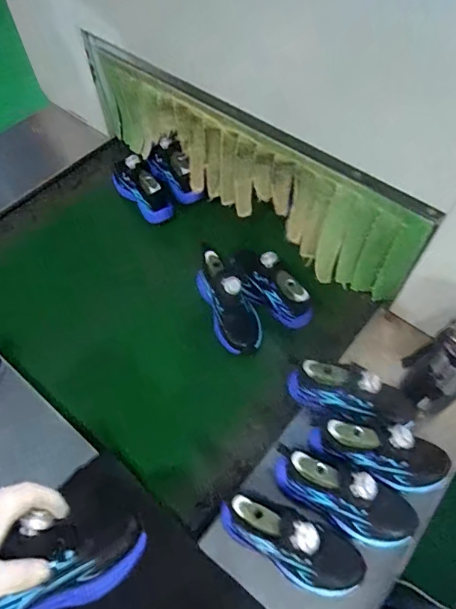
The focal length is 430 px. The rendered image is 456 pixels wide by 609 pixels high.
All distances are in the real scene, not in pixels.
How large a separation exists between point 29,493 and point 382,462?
46.4 centimetres

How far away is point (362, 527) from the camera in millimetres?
609

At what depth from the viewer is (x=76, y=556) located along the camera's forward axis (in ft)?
1.46

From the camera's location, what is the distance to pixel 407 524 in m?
0.60

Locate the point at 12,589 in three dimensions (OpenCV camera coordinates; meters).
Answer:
(-0.197, 0.260, 0.396)

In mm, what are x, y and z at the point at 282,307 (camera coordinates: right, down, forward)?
(103, 5, 814)

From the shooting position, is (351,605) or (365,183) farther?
(365,183)

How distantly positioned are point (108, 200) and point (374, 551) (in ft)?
2.93

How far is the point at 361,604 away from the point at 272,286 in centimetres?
49.6

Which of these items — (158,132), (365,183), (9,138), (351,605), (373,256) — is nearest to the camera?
(351,605)

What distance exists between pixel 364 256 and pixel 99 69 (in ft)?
2.28

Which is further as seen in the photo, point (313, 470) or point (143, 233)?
point (143, 233)

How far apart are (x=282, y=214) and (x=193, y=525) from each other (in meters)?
0.56

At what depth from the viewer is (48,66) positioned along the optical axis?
1261mm

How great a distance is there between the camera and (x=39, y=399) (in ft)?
2.42

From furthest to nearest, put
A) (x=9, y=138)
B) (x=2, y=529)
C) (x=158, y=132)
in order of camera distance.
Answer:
1. (x=9, y=138)
2. (x=158, y=132)
3. (x=2, y=529)

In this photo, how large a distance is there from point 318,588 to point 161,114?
0.89 m

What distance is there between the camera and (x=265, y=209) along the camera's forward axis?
0.95 m

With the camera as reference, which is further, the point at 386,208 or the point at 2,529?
the point at 386,208

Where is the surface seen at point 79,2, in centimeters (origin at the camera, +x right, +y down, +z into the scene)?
(-34.6, -70.4, 101.0)

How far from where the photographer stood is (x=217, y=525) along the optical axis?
640 mm

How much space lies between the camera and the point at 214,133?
834mm

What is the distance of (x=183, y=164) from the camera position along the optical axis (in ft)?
3.04
